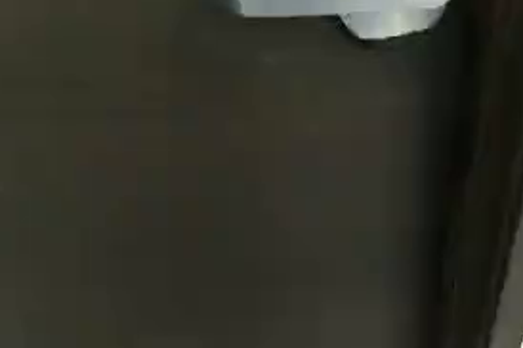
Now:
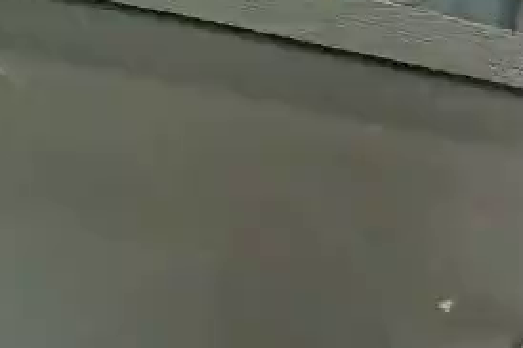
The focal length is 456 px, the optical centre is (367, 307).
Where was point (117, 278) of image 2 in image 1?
out of view
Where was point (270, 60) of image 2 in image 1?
out of view
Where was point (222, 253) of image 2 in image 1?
out of view
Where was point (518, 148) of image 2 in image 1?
out of view
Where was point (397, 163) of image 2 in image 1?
out of view
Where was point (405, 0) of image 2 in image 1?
out of view
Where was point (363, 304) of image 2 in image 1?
out of view
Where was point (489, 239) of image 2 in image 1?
out of view
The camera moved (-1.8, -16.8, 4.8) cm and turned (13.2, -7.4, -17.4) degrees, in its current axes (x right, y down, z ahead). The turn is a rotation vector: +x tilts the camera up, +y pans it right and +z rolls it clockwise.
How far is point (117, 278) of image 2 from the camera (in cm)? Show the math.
Same point in image 1: out of view, so can't triangulate
Depth ≈ 24.3 cm
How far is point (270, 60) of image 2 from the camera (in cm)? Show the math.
Same point in image 1: out of view, so can't triangulate
Depth ≈ 19.9 cm
